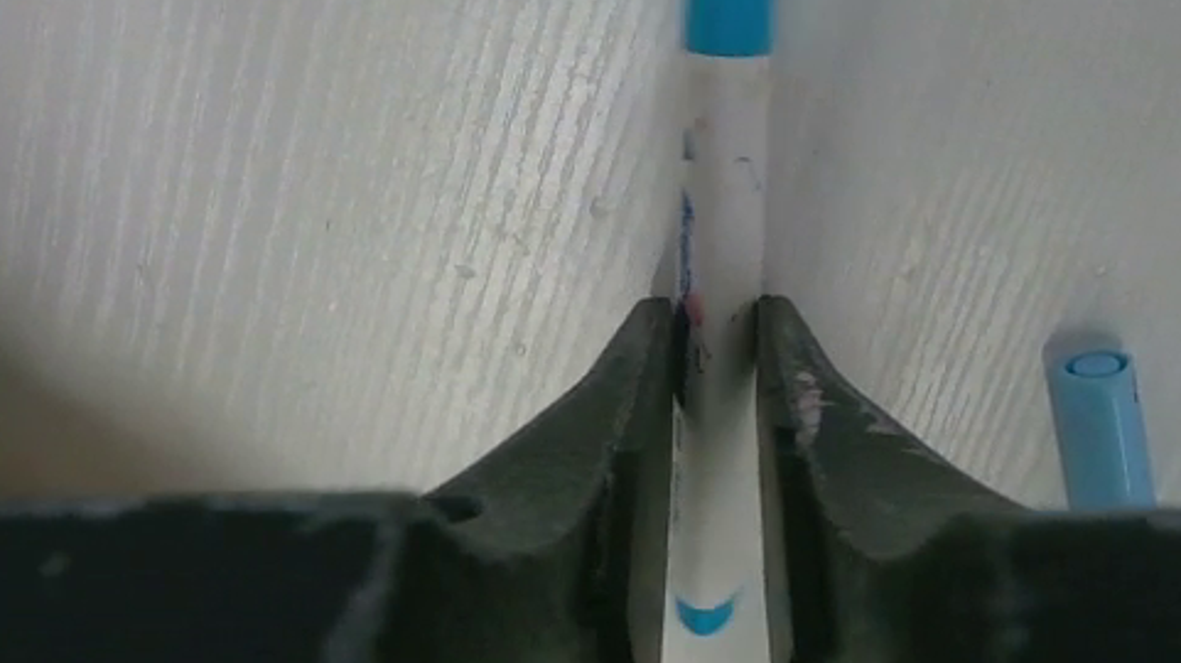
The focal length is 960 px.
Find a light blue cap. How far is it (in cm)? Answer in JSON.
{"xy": [1093, 394], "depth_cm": 14.5}
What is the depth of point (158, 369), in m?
0.154
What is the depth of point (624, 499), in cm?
7.7
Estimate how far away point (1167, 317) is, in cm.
14.8
